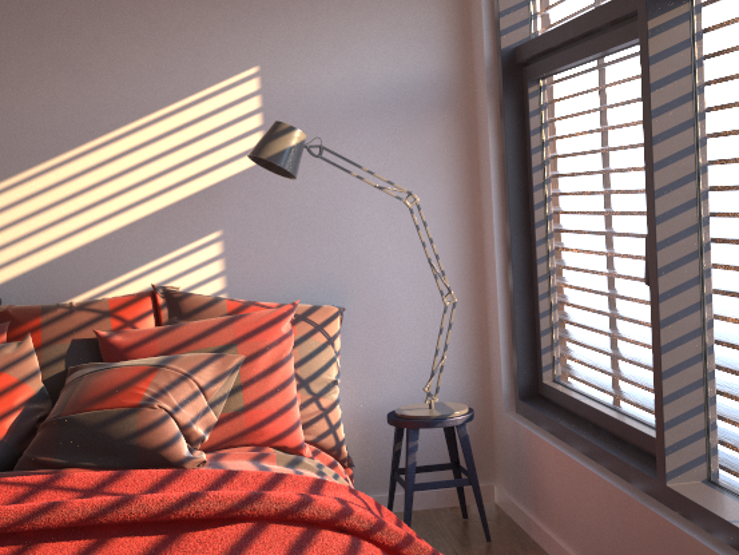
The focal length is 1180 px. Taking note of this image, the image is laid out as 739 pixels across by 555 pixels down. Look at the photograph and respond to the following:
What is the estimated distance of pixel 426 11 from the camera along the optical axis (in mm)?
4837

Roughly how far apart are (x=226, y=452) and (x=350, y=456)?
1.06 metres

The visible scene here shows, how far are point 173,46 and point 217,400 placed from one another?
1.54m

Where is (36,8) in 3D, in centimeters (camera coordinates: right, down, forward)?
(-129, -104, 461)

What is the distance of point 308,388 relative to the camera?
4.36m

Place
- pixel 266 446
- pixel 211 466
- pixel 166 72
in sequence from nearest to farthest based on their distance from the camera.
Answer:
pixel 211 466 < pixel 266 446 < pixel 166 72

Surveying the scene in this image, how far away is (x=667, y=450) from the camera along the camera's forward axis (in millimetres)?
3271

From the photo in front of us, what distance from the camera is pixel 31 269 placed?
15.3 ft

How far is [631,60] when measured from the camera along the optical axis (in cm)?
365

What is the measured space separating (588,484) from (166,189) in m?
2.05

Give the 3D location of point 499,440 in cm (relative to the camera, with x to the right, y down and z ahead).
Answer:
(54, 68, 490)

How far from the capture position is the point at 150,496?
281cm

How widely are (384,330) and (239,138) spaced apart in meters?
0.98

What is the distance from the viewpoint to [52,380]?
423 centimetres

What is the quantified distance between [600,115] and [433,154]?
1.06 metres

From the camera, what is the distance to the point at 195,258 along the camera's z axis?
4.75m

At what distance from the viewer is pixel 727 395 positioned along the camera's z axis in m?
3.14

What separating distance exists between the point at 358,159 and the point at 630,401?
1.59 metres

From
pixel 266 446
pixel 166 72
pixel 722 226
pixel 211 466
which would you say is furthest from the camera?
pixel 166 72

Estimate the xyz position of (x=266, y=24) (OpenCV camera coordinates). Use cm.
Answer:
(-41, -101, 474)

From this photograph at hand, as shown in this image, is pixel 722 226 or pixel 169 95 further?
pixel 169 95

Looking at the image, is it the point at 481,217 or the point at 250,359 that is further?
the point at 481,217

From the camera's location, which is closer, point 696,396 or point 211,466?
point 696,396
